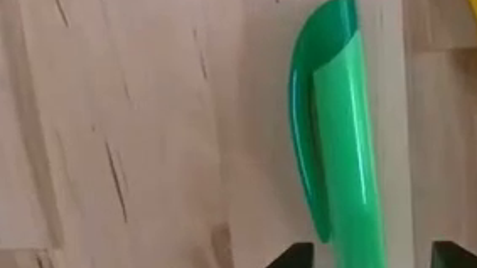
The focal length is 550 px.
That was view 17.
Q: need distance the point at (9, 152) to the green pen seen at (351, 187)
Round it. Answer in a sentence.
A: Measured point to point, the point at (9, 152) and the green pen seen at (351, 187) are 9 cm apart.
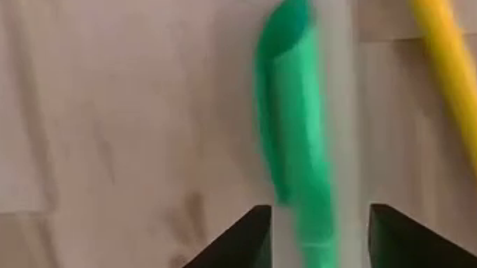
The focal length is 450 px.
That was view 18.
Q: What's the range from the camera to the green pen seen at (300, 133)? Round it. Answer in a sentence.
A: The green pen seen at (300, 133) sits 11 cm from the camera.
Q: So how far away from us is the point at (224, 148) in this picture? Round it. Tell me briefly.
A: The depth of the point at (224, 148) is 13 cm.
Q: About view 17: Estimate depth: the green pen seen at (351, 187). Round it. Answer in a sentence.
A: In camera coordinates, the green pen seen at (351, 187) has a depth of 12 cm.
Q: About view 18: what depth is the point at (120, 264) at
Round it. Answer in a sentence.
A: The distance from the camera to the point at (120, 264) is 14 cm.
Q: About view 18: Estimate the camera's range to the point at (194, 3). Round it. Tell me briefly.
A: The point at (194, 3) is at a depth of 12 cm.
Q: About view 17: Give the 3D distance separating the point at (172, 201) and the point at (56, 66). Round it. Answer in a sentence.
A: A string stretched from the point at (172, 201) to the point at (56, 66) would measure 4 cm.
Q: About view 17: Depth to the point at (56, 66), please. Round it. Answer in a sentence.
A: Measured from the camera, the point at (56, 66) is 14 cm away.
